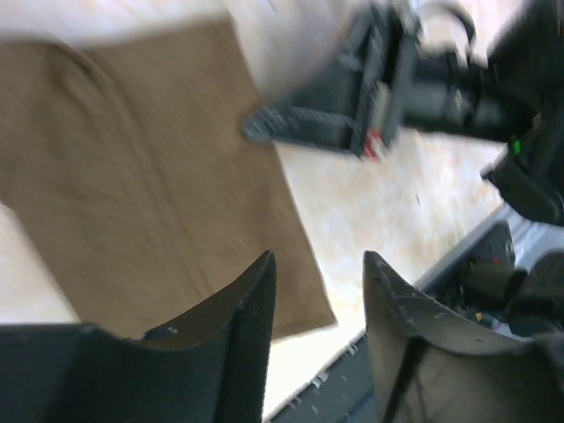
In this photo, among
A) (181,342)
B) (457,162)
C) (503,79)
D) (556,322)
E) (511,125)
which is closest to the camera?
(181,342)

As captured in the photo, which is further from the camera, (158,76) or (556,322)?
(556,322)

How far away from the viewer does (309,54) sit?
31.1 centimetres

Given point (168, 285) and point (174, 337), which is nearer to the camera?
point (174, 337)

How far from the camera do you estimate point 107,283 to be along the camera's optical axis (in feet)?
0.84

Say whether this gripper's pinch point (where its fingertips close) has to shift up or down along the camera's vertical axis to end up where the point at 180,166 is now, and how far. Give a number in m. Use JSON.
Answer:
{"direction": "up", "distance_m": 0.050}

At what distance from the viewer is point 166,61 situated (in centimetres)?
25.9

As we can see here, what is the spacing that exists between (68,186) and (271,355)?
199 millimetres

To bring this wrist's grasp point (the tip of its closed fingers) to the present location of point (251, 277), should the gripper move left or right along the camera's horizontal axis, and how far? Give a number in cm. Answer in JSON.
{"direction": "left", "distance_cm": 2.4}

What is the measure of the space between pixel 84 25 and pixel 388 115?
0.19 m

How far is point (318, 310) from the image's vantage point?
34.3cm

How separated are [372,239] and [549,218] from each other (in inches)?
6.21

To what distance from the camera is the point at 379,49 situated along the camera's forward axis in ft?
0.78

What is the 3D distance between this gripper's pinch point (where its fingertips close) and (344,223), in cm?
20.4

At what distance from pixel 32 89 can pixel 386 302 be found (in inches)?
9.10

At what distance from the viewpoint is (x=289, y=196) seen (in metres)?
0.32

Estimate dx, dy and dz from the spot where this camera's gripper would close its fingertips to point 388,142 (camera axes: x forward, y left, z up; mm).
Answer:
(100, -56, 66)

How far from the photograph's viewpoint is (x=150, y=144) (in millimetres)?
259

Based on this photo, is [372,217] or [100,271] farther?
[372,217]

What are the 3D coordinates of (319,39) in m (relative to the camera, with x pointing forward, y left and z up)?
(0.314, -0.032, 0.143)

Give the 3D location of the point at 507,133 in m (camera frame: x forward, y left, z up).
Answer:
(0.262, -0.165, 0.057)

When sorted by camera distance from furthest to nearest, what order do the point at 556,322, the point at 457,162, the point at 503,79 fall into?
the point at 457,162 > the point at 556,322 > the point at 503,79

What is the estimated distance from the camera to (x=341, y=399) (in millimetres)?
364

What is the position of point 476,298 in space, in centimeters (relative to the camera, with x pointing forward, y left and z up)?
(41.0, -22.0, -9.8)

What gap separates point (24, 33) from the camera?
0.727 ft

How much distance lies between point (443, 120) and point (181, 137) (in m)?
0.18

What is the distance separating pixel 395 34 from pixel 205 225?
0.600ft
